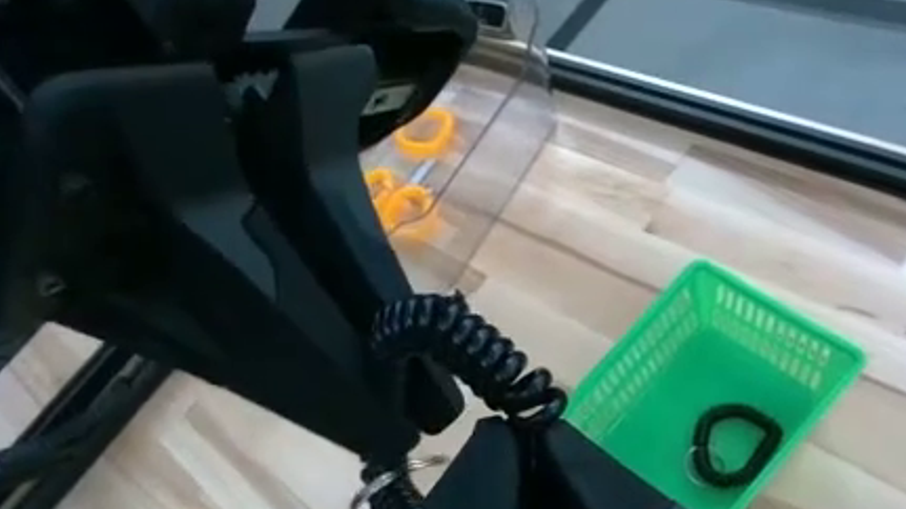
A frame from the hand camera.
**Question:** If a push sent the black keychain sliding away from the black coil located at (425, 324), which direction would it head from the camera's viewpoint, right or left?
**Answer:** Right

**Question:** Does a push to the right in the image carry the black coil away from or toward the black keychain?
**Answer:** Toward

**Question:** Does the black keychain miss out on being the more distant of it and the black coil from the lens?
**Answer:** No

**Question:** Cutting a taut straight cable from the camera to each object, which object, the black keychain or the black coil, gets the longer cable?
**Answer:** The black keychain

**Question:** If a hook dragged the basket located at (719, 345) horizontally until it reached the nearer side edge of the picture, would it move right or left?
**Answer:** Right

